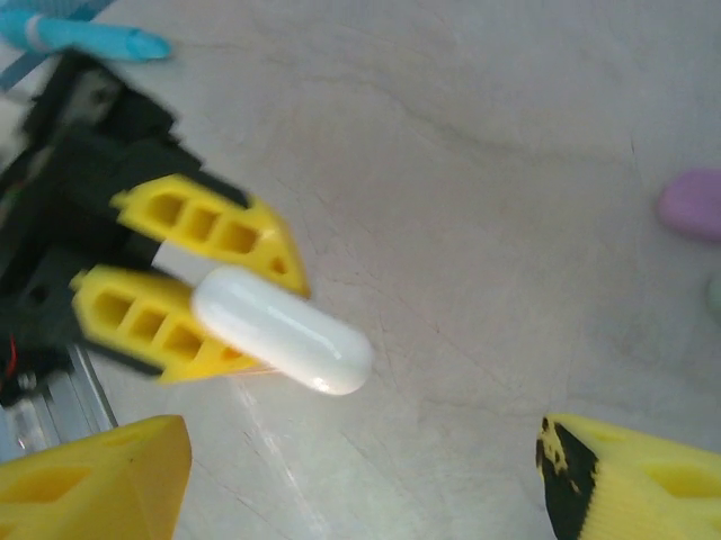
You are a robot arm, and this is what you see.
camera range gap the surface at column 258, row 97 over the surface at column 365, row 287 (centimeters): 7.8
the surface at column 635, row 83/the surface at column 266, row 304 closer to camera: surface at column 266, row 304
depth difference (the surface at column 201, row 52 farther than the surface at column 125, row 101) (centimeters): 29.8
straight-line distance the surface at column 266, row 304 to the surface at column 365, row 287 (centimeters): 21.5
